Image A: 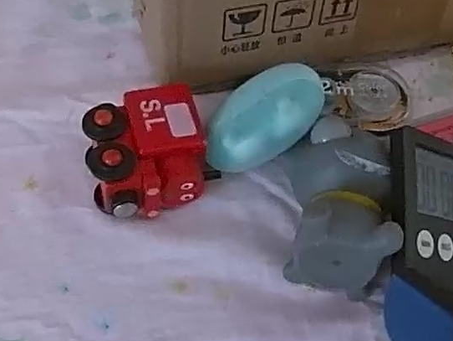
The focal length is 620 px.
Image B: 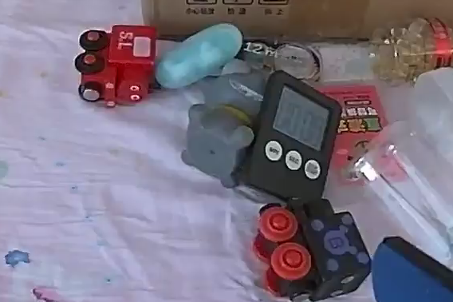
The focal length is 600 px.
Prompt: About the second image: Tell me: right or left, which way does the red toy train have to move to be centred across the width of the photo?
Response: right

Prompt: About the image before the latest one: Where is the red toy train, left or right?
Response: left

